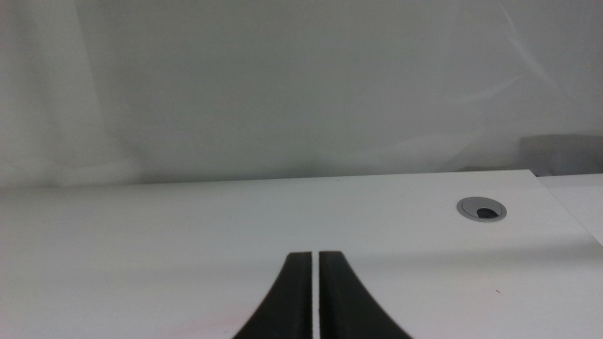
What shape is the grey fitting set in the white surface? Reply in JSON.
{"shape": "round"}
Depth reading at the point at 517,92? [metres] Use a full sentence.
The distance between the lens and the point at 517,92 is 0.584 meters.
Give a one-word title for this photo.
Tabletop
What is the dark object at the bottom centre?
It is the robot's gripper.
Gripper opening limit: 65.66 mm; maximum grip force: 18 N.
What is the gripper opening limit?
65.66 mm
Which has the larger distance to the camera, the point at 77,70 or the point at 234,300? Use a full sentence.
Between the point at 77,70 and the point at 234,300, the greater distance from the camera belongs to the point at 77,70.
